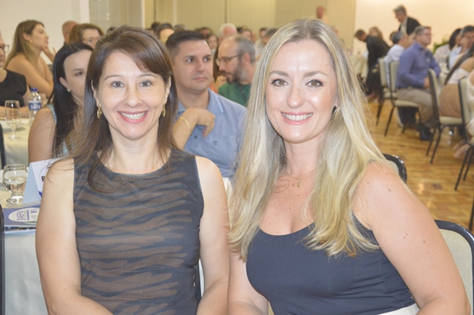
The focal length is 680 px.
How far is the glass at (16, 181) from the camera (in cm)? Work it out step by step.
Edge pixels: (15, 163), (15, 203)
Real size: about 12.9 cm
Size in the image = 203 - 163 = 40 px
Depth = focal length * real size / size in the image = 680 * 12.9 / 40 = 219.3 cm
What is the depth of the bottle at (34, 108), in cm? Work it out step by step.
Edge pixels: (31, 88), (31, 124)
Real size: about 19.7 cm
Size in the image = 124 - 88 = 36 px
Depth = focal length * real size / size in the image = 680 * 19.7 / 36 = 372.1 cm
